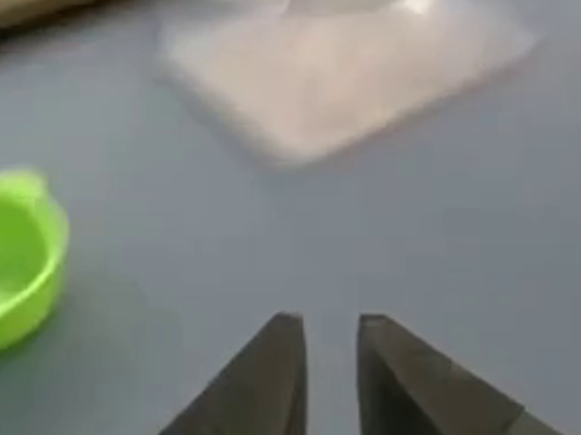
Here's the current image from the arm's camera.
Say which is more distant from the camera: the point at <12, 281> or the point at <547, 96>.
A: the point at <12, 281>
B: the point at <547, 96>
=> B: the point at <547, 96>
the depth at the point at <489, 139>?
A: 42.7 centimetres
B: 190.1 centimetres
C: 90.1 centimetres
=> A: 42.7 centimetres
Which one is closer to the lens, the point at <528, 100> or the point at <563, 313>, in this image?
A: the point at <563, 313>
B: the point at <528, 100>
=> A: the point at <563, 313>
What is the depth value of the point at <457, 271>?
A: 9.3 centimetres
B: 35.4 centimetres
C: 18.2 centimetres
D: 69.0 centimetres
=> B: 35.4 centimetres
